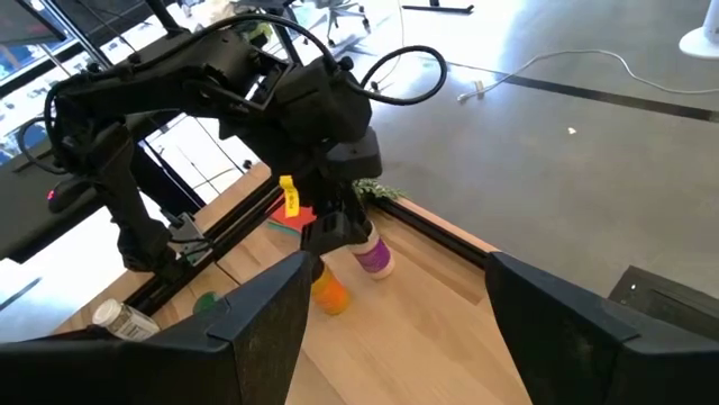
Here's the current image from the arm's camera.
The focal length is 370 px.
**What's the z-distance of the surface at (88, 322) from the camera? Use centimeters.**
75.9 centimetres or so.

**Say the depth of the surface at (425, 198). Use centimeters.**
I'd estimate 174.9 centimetres.

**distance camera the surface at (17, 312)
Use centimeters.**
The depth is 223.2 centimetres.

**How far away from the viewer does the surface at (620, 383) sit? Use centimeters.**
5.7 centimetres or so.

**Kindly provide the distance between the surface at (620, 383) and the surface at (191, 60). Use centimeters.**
Somewhere around 34.8 centimetres.

